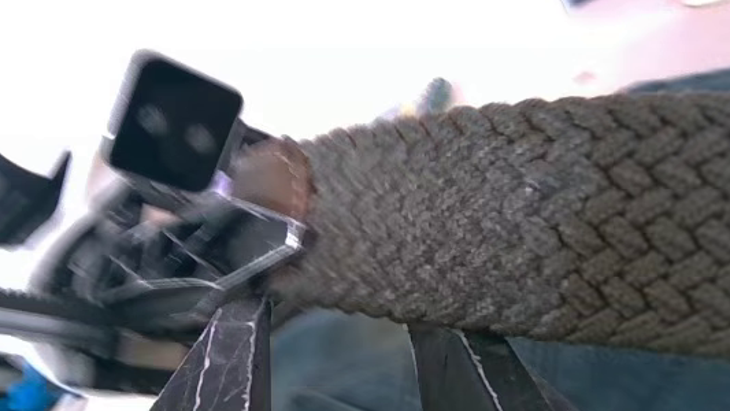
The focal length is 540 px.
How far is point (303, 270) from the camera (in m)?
0.093
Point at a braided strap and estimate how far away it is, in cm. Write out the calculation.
Pixel: (582, 221)
Endpoints: (512, 106), (512, 334)
Span in pixels = 334 − 106 = 228 px
Real span ≈ 3.2 cm
Distance = focal length × real span / span in pixels = 540 × 3.2 / 228 = 7.6 cm
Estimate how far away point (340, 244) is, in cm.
8.8
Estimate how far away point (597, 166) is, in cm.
6.9
